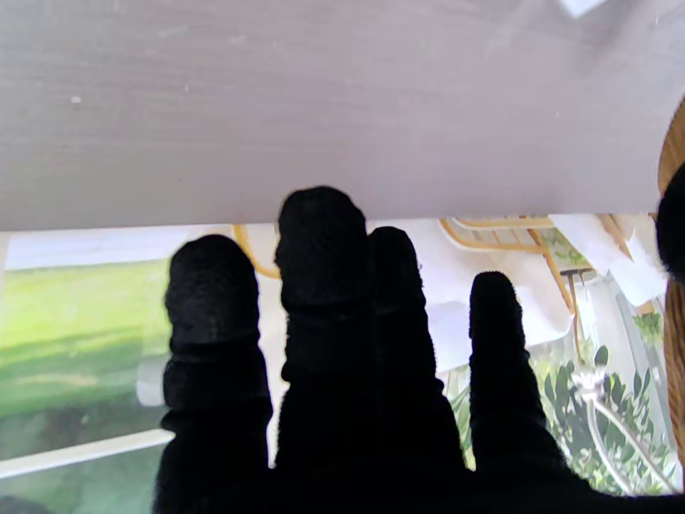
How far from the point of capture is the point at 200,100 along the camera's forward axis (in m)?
0.236

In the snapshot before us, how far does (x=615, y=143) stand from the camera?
1.185 ft

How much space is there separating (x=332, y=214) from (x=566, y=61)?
24.2 cm

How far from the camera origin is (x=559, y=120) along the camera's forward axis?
0.304 meters

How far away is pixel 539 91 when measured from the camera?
260 mm

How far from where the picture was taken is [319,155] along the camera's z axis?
318mm

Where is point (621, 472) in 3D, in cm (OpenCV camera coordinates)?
(43.7, 33.9, 56.7)

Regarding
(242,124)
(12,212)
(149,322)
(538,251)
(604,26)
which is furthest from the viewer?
(538,251)

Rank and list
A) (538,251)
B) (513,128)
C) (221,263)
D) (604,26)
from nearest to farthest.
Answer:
(221,263) → (604,26) → (513,128) → (538,251)

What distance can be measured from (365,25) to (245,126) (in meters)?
0.111

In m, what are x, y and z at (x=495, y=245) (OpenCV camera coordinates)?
(0.245, -0.018, 0.599)

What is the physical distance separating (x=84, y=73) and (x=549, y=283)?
2.103 feet

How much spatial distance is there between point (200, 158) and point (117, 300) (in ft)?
0.673

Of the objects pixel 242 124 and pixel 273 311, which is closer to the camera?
pixel 242 124

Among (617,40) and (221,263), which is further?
(617,40)

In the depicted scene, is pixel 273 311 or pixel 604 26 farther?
pixel 273 311

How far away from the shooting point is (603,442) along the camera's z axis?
0.572 m

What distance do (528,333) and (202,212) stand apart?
483mm

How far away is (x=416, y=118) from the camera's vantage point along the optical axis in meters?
0.279

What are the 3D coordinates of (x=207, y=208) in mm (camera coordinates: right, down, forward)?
(-131, -49, 401)

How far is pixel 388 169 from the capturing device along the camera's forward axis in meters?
0.361

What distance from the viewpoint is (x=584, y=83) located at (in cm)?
25.7

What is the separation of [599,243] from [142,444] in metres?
0.782
